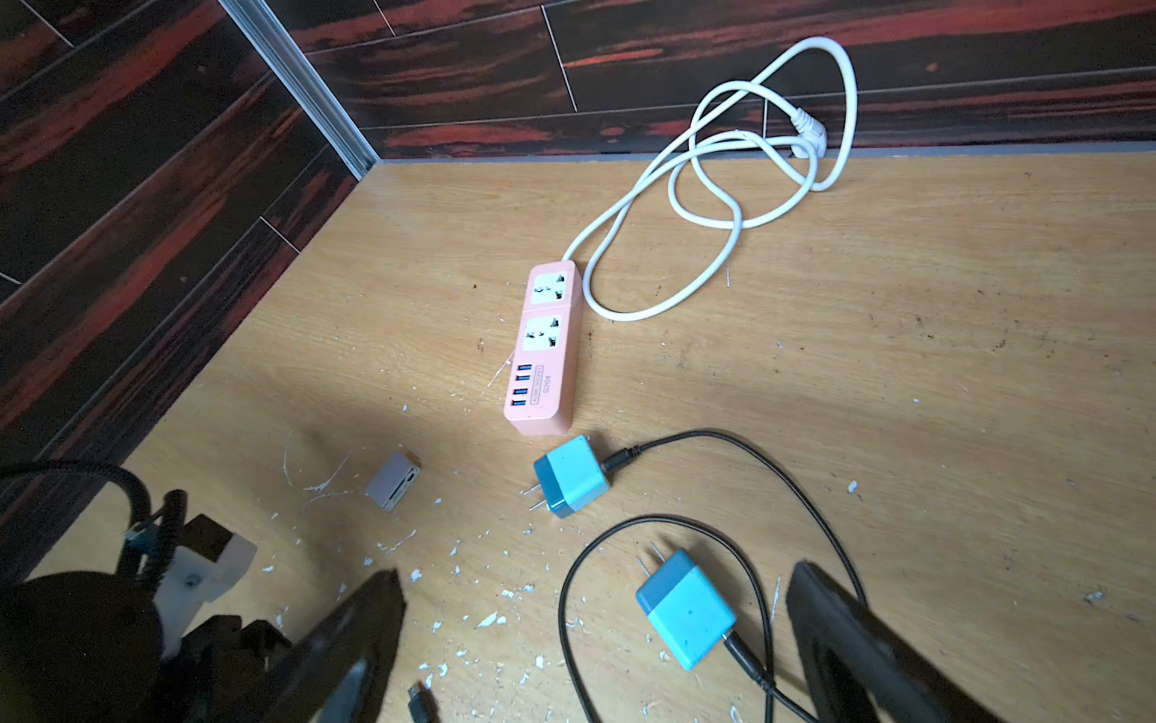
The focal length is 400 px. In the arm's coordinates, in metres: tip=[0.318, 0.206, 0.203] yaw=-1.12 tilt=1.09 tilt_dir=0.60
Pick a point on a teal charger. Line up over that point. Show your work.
Teal charger: at (686, 617)
Going straight down, the gripper lands at: (670, 631)
Gap right in the image ≈ 0.010 m
Gap up in the image ≈ 0.006 m
Image right, in the arm's axes = (cos(yaw), sin(yaw)) = (cos(-1.12), sin(-1.12)) = (0.436, -0.900)
Image up, in the arm's axes = (-sin(yaw), cos(yaw)) = (0.900, 0.436)
Move = gap right · image right + gap up · image up = 0.010 · (0.436, -0.900) + 0.006 · (0.900, 0.436) = (0.010, -0.006) m
Target = tip + move = (0.318, 0.206) + (0.010, -0.006) = (0.328, 0.200) m
Distance to move = √(0.010² + (-0.006)²) = 0.012 m
Already lined up (within 0.02 m)? 0.012 < 0.02, so yes
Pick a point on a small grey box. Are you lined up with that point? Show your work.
Small grey box: at (393, 479)
Going straight down, the gripper lands at: (670, 631)
Gap right in the image ≈ -0.231 m
Gap up in the image ≈ 0.106 m
Image right, in the arm's axes = (cos(yaw), sin(yaw)) = (cos(-1.12), sin(-1.12)) = (0.436, -0.900)
Image up, in the arm's axes = (-sin(yaw), cos(yaw)) = (0.900, 0.436)
Move = gap right · image right + gap up · image up = -0.231 · (0.436, -0.900) + 0.106 · (0.900, 0.436) = (-0.005, 0.254) m
Target = tip + move = (0.318, 0.206) + (-0.005, 0.254) = (0.313, 0.460) m
Distance to move = √((-0.005)² + 0.254²) = 0.254 m
Lined up (within 0.02 m)? 0.254 ≥ 0.02, so no
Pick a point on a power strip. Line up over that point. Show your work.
Power strip: at (546, 350)
Going straight down, the gripper lands at: (670, 631)
Gap right in the image ≈ -0.084 m
Gap up in the image ≈ 0.192 m
Image right, in the arm's axes = (cos(yaw), sin(yaw)) = (cos(-1.12), sin(-1.12)) = (0.436, -0.900)
Image up, in the arm's axes = (-sin(yaw), cos(yaw)) = (0.900, 0.436)
Move = gap right · image right + gap up · image up = -0.084 · (0.436, -0.900) + 0.192 · (0.900, 0.436) = (0.136, 0.159) m
Target = tip + move = (0.318, 0.206) + (0.136, 0.159) = (0.454, 0.365) m
Distance to move = √(0.136² + 0.159²) = 0.209 m
Already lined up (within 0.02 m)? 0.209 ≥ 0.02, so no
